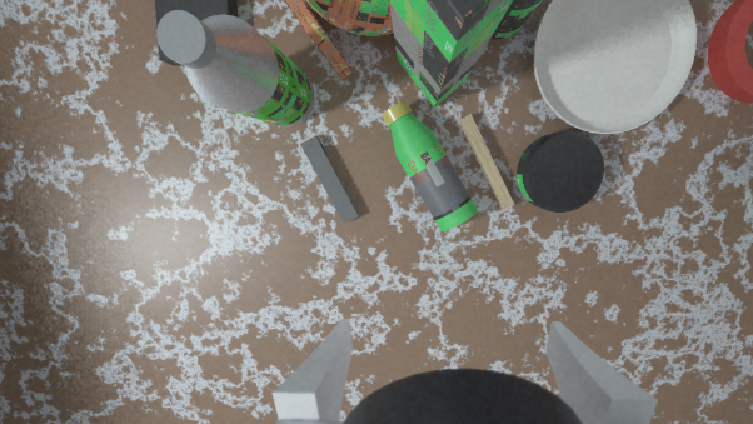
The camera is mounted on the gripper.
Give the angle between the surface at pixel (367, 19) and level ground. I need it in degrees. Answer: about 34 degrees
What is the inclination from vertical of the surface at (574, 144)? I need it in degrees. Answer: about 90 degrees
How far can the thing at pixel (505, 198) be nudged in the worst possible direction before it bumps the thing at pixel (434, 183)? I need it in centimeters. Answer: about 2.8 centimeters
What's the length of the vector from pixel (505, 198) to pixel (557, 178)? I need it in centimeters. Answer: about 5.6 centimeters
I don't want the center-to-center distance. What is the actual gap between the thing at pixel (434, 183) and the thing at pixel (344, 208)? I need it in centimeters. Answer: about 7.0 centimeters
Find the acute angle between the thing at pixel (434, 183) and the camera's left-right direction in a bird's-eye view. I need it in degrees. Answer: about 58 degrees
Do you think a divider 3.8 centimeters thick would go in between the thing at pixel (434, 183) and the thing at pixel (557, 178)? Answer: yes
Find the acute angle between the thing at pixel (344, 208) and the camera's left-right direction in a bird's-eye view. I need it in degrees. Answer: about 62 degrees
